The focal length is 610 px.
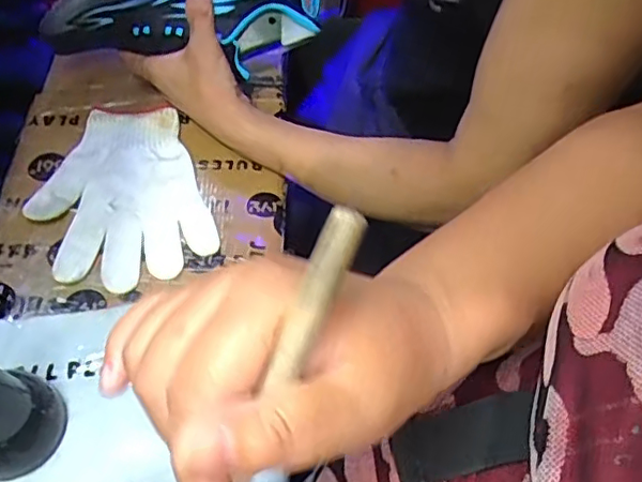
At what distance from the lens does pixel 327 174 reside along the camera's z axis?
525 millimetres

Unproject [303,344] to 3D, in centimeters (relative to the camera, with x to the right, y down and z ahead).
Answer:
(-0.5, 3.1, 18.2)

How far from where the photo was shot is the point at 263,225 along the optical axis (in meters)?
0.544

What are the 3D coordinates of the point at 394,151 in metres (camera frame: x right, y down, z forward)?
(0.062, -0.076, 0.522)

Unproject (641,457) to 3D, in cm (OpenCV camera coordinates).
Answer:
(8.9, 6.0, 17.0)

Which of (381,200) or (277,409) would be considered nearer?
(277,409)

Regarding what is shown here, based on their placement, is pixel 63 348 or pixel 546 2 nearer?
pixel 546 2

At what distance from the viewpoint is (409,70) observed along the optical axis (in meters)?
0.691

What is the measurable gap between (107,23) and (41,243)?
21.0 cm

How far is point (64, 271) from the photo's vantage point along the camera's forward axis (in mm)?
495

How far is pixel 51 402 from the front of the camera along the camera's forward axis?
16.37 inches

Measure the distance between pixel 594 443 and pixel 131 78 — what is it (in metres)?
0.562

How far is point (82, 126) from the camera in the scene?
595 mm

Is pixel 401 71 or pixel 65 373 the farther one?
pixel 401 71

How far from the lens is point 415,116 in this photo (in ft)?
2.369

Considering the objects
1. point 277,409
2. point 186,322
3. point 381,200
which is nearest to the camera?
point 277,409

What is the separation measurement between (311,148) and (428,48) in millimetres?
187

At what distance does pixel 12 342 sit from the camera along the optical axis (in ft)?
1.503

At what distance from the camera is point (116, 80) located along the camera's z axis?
63.0 centimetres

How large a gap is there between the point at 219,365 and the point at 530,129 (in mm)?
355

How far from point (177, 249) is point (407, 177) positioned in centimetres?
20.2

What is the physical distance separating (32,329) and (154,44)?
10.83 inches

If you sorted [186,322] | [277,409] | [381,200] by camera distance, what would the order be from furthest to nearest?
[381,200]
[186,322]
[277,409]
